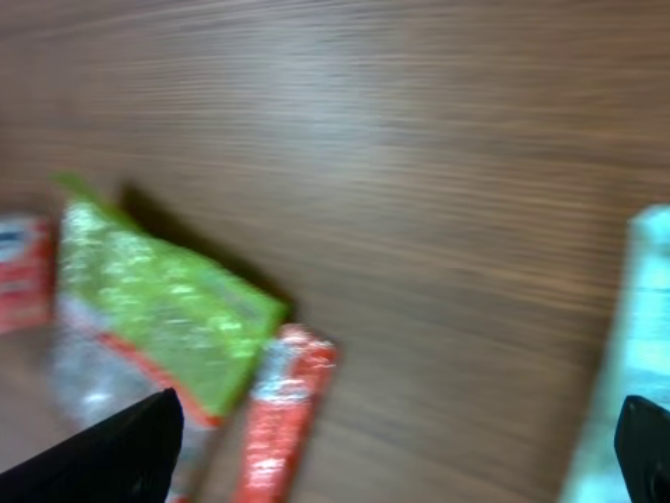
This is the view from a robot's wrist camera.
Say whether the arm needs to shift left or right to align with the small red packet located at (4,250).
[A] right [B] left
B
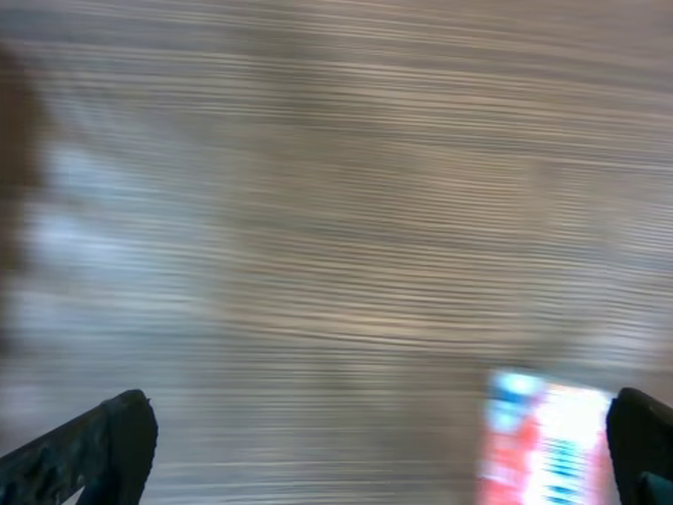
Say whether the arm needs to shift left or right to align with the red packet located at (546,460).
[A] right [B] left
A
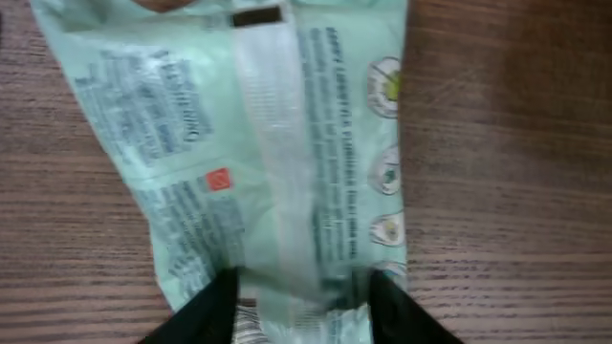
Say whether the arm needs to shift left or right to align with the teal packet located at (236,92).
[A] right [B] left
B
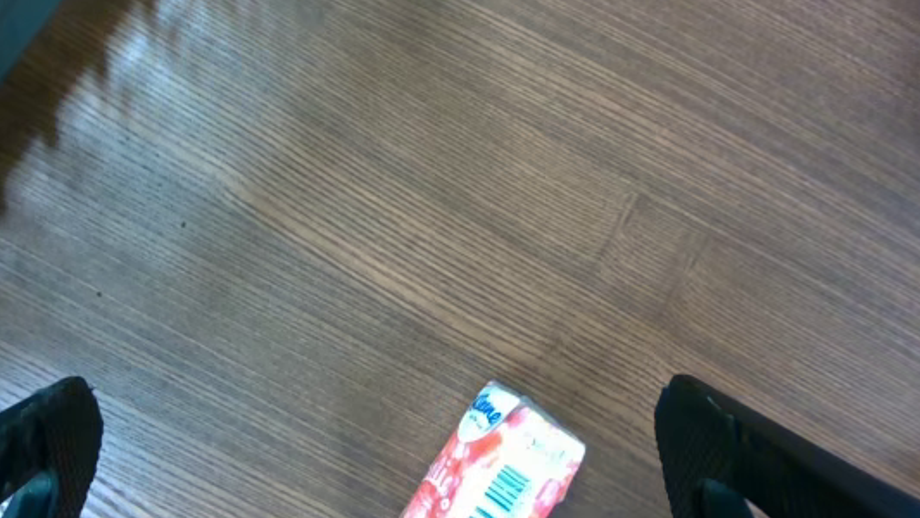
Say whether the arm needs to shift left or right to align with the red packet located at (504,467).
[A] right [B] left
A
